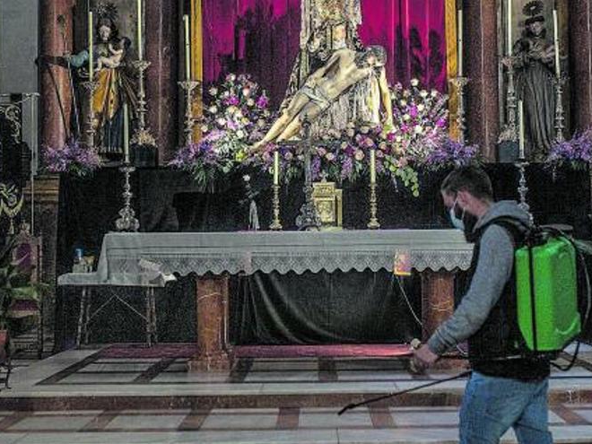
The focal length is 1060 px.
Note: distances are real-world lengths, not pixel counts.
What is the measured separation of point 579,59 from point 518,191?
2194 mm

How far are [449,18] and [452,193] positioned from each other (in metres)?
8.12

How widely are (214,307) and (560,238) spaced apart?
471cm

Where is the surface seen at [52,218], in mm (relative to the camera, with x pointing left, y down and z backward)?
(2569, -38, -11335)

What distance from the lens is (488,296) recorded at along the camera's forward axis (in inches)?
142

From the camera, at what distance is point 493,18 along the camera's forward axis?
37.4ft

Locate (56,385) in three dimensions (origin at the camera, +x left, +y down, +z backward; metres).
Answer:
(1.68, 1.14, -7.52)

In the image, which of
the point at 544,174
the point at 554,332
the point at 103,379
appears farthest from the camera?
the point at 544,174

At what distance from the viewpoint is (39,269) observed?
10.5 m

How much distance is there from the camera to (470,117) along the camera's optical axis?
450 inches

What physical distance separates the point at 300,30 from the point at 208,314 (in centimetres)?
440

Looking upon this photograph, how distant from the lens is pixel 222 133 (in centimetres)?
1033

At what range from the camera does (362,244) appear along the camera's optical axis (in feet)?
26.3

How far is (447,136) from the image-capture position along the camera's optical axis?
10.4 meters

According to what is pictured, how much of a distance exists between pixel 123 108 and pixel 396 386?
208 inches

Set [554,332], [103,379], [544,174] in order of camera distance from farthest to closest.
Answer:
[544,174] → [103,379] → [554,332]

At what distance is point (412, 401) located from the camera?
7.06 m

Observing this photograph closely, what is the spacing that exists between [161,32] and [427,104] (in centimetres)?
297

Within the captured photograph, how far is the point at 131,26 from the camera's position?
1199cm

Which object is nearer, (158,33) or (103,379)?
(103,379)

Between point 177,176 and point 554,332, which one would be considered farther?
point 177,176

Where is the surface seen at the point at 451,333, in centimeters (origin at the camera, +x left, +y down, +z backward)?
(-53, 38, -359)

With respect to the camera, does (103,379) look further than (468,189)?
Yes
